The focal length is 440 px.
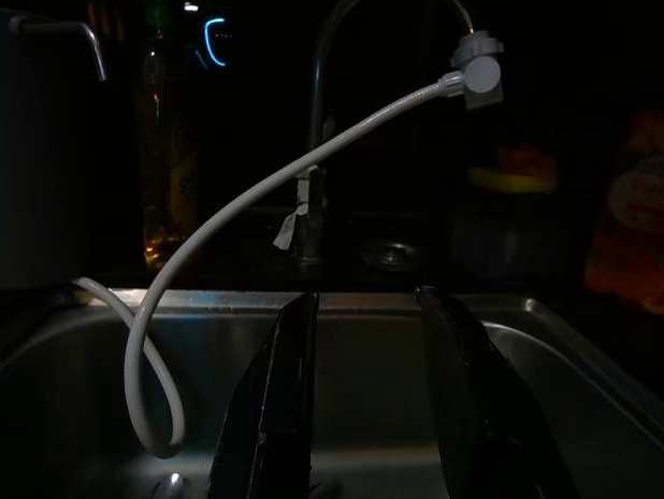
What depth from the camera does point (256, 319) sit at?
46.0cm

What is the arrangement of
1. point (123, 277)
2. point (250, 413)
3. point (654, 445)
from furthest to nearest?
point (123, 277) > point (654, 445) > point (250, 413)

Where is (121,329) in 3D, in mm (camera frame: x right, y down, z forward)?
(-206, 78, 426)

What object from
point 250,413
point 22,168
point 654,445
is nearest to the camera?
point 250,413

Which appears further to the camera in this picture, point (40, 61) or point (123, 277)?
point (123, 277)

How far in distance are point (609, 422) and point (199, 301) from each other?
0.388 meters

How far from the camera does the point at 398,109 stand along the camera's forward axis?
14.29 inches

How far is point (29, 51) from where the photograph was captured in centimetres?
34.9

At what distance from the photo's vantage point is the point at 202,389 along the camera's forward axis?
463mm

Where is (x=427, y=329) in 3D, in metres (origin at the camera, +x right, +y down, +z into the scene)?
(0.022, 0.018, 0.102)

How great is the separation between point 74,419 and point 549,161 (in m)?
0.541

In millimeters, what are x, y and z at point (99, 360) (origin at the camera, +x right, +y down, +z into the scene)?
(-222, 106, 416)

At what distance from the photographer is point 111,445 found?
44.0 cm

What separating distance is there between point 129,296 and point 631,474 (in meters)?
0.462

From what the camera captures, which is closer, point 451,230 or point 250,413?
point 250,413

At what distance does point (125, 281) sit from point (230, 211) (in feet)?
0.563

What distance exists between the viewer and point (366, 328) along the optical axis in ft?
1.534

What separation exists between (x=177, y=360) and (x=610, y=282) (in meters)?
0.460

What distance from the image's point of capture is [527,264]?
1.654 ft

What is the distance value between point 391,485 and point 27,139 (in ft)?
1.616

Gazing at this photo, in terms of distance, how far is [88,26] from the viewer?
30.8 centimetres

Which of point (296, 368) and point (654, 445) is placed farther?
point (654, 445)

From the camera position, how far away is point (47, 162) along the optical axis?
383mm
